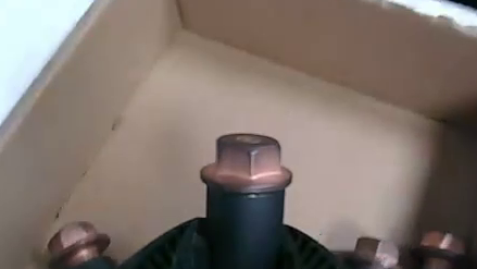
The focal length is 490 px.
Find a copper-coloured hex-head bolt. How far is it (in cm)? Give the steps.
Location: (77, 242)
Endpoints: (66, 223), (83, 261)
Span in pixels = √((83 - 66)² + (261 - 223)²) = 42 px
Actual span ≈ 1.4 cm
Depth = focal length · actual span / span in pixels = 490 · 1.4 / 42 = 16.3 cm
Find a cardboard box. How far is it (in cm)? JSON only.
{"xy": [415, 122], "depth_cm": 21.1}
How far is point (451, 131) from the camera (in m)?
0.209
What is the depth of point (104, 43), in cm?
18.1
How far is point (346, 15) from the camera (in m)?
0.186
